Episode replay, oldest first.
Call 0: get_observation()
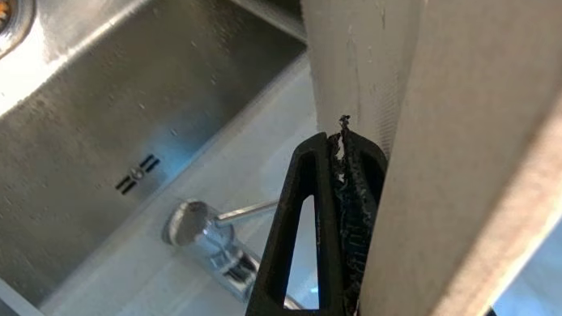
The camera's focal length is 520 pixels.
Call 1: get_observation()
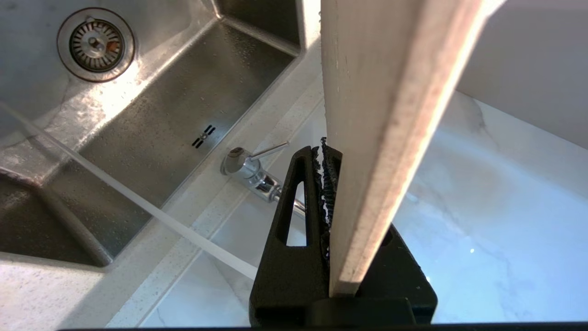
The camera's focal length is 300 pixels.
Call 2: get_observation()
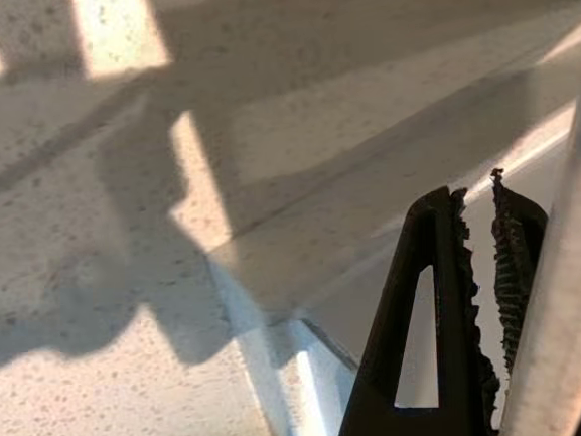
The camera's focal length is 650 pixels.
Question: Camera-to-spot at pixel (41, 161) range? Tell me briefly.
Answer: The depth of the spot at pixel (41, 161) is 24.1 centimetres.

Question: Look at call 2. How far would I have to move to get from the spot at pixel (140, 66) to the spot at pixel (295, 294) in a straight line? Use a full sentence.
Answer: Taking depth into account, the spot at pixel (140, 66) and the spot at pixel (295, 294) are 10.9 centimetres apart.

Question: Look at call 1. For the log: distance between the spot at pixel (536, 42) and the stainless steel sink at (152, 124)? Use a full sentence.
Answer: The direct distance between the spot at pixel (536, 42) and the stainless steel sink at (152, 124) works out to 72.4 centimetres.

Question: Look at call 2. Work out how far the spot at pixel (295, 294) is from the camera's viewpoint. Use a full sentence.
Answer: In camera coordinates, the spot at pixel (295, 294) has a depth of 28.3 centimetres.

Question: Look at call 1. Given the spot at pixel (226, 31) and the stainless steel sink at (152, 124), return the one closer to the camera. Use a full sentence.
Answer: Of the spot at pixel (226, 31) and the stainless steel sink at (152, 124), the shallower in depth is the stainless steel sink at (152, 124).

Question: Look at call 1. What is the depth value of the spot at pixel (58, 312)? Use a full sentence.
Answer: The scene depth at the spot at pixel (58, 312) is 40.2 centimetres.

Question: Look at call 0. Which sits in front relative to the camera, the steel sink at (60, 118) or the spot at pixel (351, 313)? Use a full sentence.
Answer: Of the spot at pixel (351, 313) and the steel sink at (60, 118), the one nearer the lens is the spot at pixel (351, 313).

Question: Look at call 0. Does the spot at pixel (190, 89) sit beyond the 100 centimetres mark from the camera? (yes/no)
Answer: no

